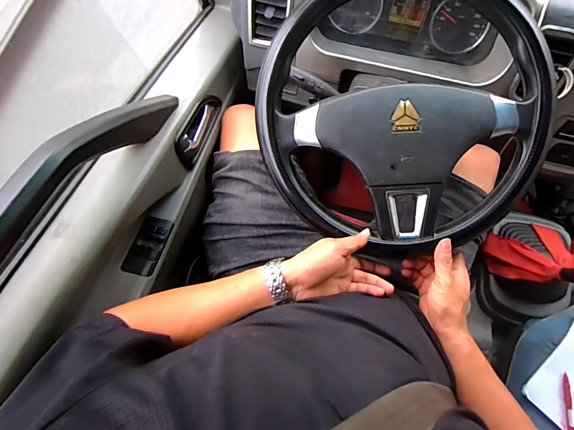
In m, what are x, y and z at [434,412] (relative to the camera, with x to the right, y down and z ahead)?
(0.132, 0.175, 0.293)

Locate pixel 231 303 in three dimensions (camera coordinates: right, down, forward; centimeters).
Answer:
(-6.7, 11.0, 43.4)

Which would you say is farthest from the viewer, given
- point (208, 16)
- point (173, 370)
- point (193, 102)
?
point (208, 16)

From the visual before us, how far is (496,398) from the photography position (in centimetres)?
40.8

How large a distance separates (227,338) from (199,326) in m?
0.103

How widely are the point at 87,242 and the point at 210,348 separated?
0.236 meters

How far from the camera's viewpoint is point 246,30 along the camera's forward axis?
604 mm

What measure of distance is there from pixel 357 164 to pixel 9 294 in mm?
441

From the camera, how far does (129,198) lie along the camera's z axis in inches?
19.51

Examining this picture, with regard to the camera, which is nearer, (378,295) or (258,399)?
(258,399)

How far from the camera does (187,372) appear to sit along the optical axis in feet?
0.999

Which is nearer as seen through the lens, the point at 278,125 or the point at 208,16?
the point at 278,125

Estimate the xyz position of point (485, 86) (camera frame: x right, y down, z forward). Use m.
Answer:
(0.348, -0.225, 0.539)

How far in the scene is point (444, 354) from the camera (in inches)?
17.21

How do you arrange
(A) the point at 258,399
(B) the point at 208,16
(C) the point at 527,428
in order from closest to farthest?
(A) the point at 258,399 → (C) the point at 527,428 → (B) the point at 208,16

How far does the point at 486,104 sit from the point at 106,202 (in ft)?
1.775

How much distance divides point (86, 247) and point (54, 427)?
24.6 centimetres

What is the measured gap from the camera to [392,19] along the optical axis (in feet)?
2.008

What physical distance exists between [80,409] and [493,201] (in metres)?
0.509

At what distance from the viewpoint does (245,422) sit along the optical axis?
0.836 ft

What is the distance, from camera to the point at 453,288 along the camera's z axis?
0.439 metres

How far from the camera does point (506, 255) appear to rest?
65.4cm

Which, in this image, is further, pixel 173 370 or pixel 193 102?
pixel 193 102
